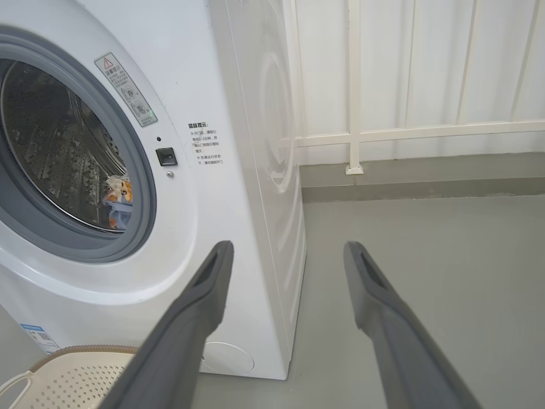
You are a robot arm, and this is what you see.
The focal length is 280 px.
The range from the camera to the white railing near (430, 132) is 100.9 cm.
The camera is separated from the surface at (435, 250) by 77.8 cm.
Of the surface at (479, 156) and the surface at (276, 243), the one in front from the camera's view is the surface at (276, 243).
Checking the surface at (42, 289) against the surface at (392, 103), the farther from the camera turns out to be the surface at (392, 103).
